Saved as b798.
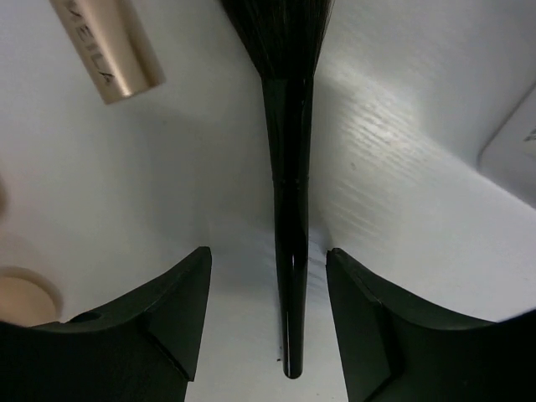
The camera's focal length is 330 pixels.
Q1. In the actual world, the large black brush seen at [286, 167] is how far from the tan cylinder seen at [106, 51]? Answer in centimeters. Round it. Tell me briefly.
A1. ~7 cm

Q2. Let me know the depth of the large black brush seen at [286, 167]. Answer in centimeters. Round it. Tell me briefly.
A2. 13 cm or so.

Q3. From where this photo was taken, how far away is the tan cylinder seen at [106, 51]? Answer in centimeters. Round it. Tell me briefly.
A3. Roughly 10 cm.

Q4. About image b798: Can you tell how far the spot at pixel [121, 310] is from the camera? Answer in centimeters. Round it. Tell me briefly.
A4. It's 8 cm away.

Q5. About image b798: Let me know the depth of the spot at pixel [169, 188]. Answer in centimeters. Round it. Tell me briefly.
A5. Somewhere near 14 cm.

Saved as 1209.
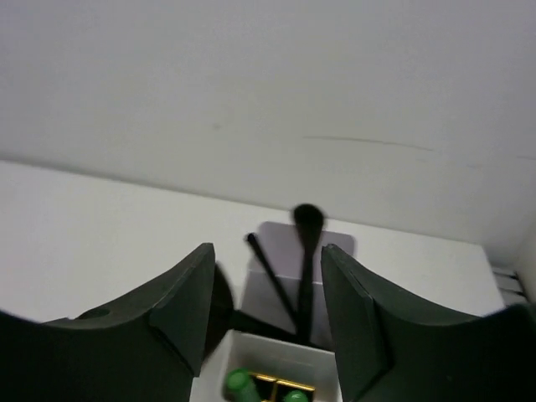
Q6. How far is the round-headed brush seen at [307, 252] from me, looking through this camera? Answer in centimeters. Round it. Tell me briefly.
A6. Around 27 cm.

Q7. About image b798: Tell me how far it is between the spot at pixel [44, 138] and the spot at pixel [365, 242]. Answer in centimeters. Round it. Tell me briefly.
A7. My estimate is 14 cm.

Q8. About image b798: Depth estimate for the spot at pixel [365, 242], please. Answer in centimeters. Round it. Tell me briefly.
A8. The depth is 15 cm.

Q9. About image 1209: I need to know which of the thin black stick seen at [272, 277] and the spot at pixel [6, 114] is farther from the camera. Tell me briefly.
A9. The spot at pixel [6, 114] is further.

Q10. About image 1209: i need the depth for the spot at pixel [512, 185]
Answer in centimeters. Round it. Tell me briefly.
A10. 44 cm from the camera.

